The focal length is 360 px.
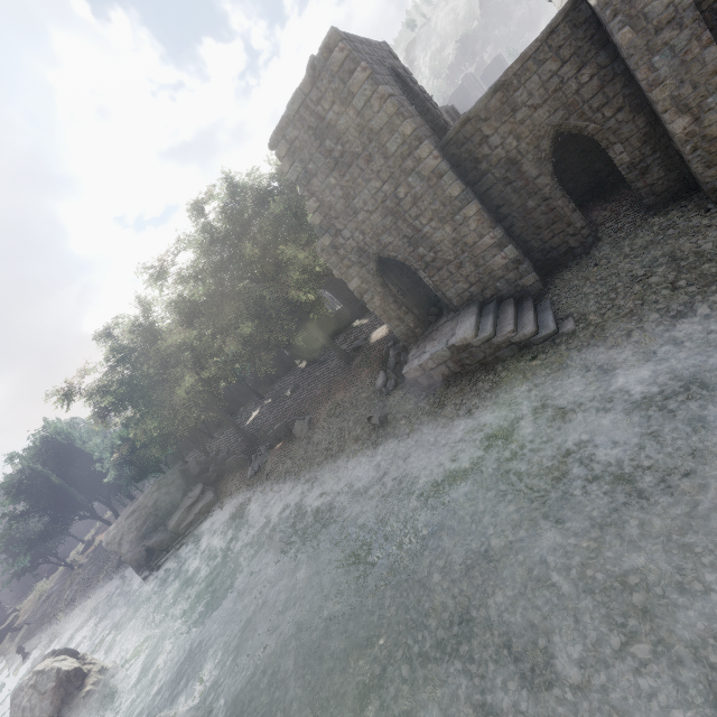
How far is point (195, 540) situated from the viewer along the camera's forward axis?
22.9 metres

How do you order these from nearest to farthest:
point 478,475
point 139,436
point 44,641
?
point 478,475 < point 139,436 < point 44,641

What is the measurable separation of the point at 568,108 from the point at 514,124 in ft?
4.90

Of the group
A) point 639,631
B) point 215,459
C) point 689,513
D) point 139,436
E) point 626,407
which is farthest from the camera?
point 215,459

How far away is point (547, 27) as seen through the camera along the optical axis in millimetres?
9992

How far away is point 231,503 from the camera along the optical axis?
73.8 ft

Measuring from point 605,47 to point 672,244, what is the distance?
227 inches

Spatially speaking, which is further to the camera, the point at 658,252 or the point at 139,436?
the point at 139,436

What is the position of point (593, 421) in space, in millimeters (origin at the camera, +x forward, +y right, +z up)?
(8898, 5826, -1571)

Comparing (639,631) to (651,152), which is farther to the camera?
(651,152)

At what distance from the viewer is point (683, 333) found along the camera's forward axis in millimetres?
8695

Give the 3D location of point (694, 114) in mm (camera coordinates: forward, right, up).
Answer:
(9164, 8577, 6229)

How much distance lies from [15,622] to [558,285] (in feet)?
212

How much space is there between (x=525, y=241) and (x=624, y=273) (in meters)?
3.54

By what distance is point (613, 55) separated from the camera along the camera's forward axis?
986 centimetres

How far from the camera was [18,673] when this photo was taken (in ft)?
96.9

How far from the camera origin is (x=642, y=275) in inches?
413

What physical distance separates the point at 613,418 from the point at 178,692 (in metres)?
18.0

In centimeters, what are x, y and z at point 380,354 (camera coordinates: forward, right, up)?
(1938, 118, 21)

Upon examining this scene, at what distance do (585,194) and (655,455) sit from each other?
11612 mm

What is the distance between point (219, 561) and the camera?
19141mm

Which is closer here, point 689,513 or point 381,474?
point 689,513

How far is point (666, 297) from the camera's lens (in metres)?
9.58
